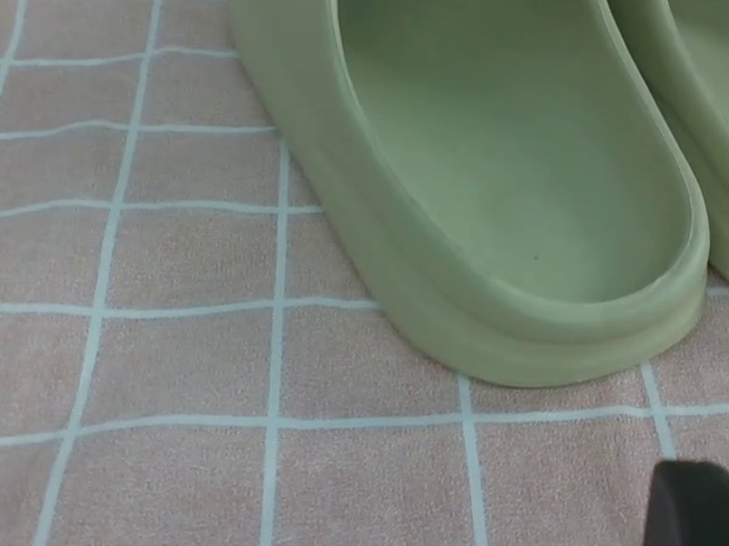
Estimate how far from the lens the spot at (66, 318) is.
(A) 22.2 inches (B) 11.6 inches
B
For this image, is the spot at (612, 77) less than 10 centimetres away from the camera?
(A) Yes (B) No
B
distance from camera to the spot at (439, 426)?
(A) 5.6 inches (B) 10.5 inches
B
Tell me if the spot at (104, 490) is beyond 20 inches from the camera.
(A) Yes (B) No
B
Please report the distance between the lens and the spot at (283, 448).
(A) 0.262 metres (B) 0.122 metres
A
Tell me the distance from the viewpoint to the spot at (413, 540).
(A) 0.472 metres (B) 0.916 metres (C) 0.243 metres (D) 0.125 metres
C
